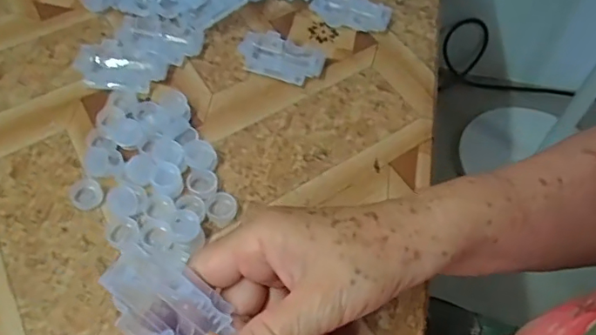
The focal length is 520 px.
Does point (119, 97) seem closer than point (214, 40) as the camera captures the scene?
Yes

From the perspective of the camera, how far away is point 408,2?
529mm

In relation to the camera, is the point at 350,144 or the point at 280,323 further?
the point at 350,144

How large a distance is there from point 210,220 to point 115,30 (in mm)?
213

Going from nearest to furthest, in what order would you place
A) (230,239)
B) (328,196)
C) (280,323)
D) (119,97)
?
(280,323) → (230,239) → (328,196) → (119,97)

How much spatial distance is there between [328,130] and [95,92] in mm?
185

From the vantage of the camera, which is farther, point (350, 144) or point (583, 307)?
point (350, 144)

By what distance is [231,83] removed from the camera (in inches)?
17.15

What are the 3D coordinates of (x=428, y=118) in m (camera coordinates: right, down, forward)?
(0.103, -0.038, 0.420)

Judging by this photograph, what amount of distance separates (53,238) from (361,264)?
208mm

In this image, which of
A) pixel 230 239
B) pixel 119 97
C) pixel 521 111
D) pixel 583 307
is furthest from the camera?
pixel 521 111

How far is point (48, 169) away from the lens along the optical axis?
0.365 metres

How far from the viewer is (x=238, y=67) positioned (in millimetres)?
444

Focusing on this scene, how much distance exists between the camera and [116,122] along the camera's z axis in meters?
0.391

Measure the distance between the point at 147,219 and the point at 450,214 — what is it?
0.191m

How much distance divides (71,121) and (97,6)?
134 mm

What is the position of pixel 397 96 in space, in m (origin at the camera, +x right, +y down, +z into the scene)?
(0.082, -0.058, 0.435)

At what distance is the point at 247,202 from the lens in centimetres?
35.9

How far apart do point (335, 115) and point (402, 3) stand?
0.590 feet

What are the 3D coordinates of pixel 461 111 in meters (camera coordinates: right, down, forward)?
(0.512, -0.174, 1.667)

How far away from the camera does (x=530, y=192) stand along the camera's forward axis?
29.1 cm

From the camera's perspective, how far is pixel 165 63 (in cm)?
43.3

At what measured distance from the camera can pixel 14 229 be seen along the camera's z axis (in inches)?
13.16
